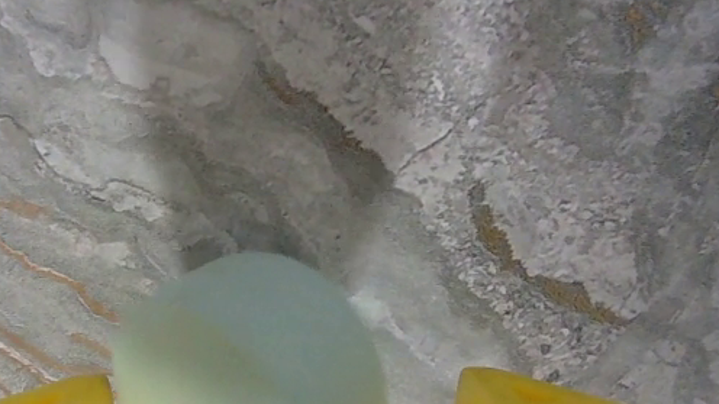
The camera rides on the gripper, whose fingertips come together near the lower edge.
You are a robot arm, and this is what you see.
In the end effector frame, the vertical misalignment between the approach axis and the charging case @ (255, 394) is 1 cm up.
